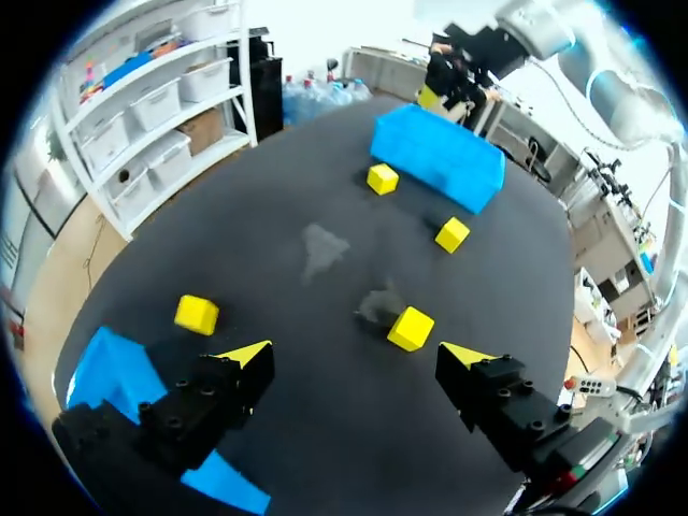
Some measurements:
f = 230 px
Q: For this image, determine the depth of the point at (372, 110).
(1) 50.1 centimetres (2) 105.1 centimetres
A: 1
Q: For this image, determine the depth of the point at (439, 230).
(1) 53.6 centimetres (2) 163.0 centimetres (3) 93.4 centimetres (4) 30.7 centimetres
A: 4
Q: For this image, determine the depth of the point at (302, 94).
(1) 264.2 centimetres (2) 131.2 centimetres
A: 2
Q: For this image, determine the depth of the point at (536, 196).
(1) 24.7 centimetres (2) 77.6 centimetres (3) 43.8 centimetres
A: 3
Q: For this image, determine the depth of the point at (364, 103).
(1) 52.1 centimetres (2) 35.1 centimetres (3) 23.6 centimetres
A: 1
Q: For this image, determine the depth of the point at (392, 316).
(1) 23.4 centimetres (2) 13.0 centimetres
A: 1
